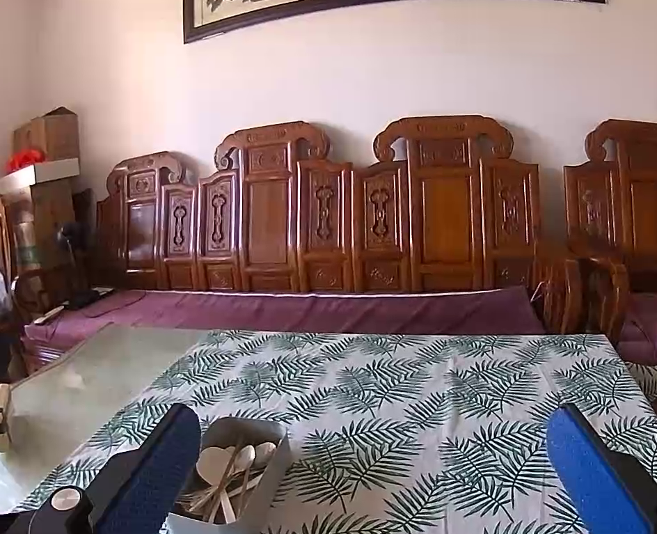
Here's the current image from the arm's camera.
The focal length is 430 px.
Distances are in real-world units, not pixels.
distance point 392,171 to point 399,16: 0.64m.
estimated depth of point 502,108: 1.43m.
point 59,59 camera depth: 2.00m.
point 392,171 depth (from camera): 1.58m.
